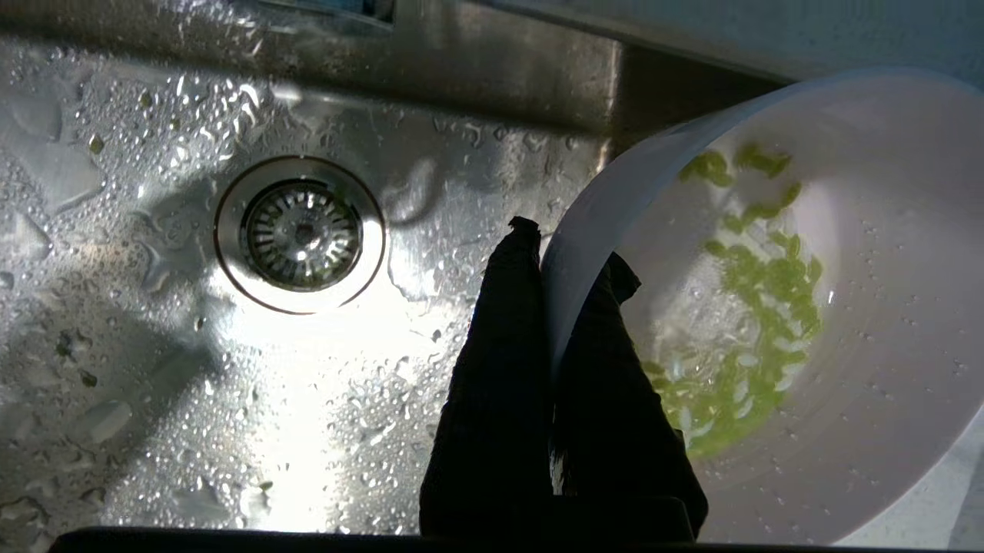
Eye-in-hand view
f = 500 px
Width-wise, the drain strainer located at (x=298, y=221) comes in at 11.6 cm.
